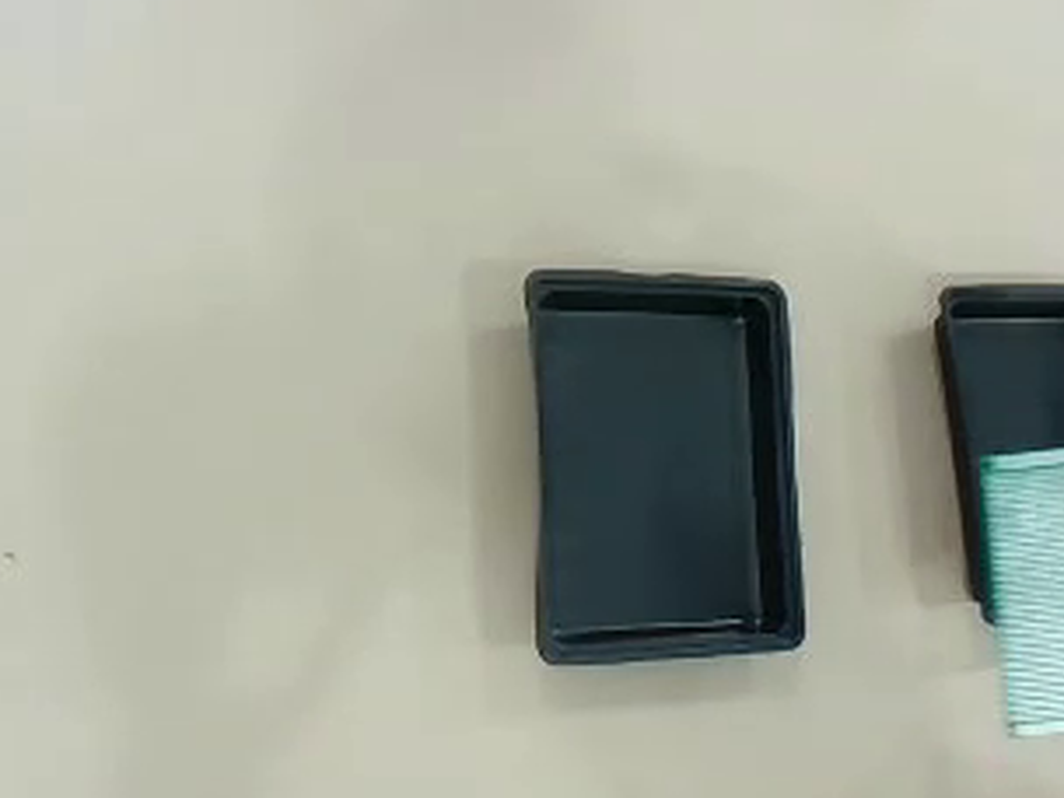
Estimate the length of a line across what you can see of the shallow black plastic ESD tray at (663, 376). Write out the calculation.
True span ≈ 12.8 cm
Edges: (542, 469), (794, 461)
Apparent span = sqrt((794 - 542)^2 + (469 - 461)^2) = 252 px
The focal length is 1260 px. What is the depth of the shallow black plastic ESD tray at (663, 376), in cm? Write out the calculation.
Depth = focal length * true span / apparent span = 1260 * 12.8 / 252 = 64.0 cm
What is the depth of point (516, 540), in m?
0.619
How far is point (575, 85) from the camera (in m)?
0.635
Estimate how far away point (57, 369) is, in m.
0.547
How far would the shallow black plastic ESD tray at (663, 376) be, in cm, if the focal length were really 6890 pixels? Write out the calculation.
Depth = focal length * true span / apparent span = 6890 * 12.8 / 252 = 350.0 cm
